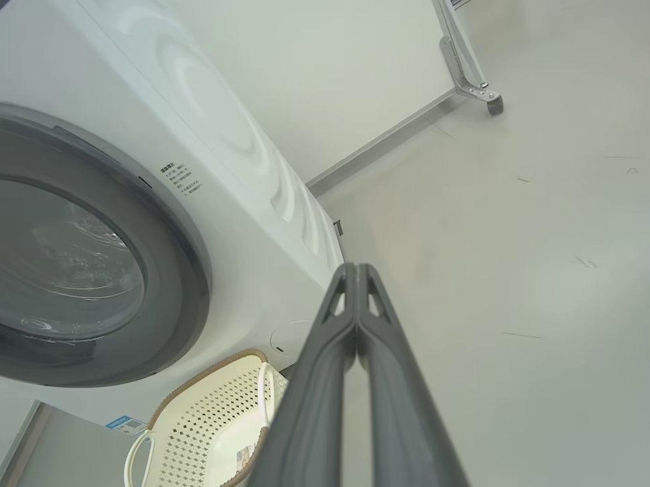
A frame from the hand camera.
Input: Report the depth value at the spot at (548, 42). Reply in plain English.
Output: It's roughly 114.7 cm from the lens.
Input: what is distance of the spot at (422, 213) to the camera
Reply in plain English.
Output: I'd say 88.0 cm.
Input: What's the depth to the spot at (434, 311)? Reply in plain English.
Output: I'd estimate 63.9 cm.
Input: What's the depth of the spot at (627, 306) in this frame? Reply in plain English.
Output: Somewhere near 44.9 cm.
